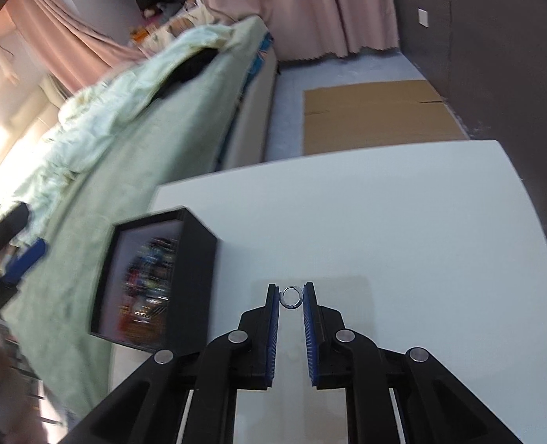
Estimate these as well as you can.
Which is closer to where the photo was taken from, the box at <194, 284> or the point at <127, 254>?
the box at <194, 284>

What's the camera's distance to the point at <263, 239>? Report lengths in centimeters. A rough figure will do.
22 cm

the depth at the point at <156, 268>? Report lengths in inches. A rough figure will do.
8 in

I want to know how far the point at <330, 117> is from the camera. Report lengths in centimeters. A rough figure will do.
98 cm

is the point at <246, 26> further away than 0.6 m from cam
yes

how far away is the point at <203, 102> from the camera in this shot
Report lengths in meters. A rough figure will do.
0.49 m

